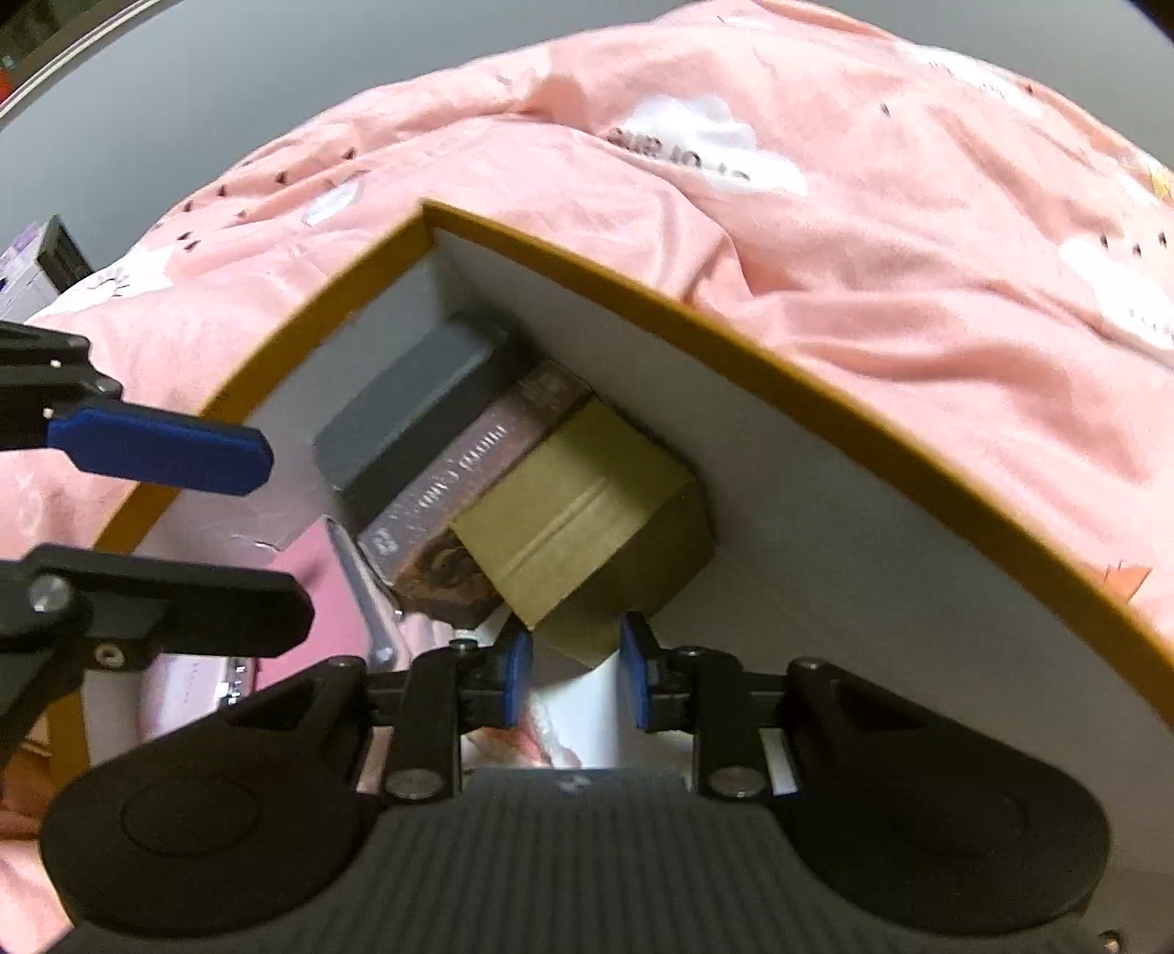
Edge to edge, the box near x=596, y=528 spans 5.9cm.
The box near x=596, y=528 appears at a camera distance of 14.5cm.
